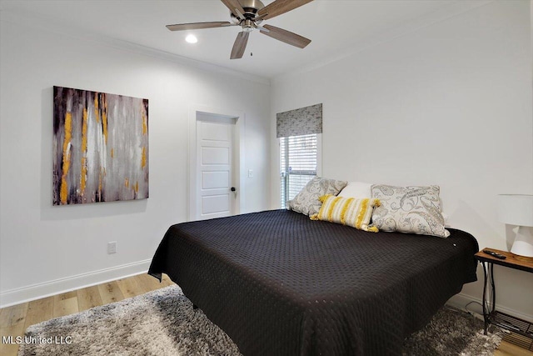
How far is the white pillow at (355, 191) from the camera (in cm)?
282.4
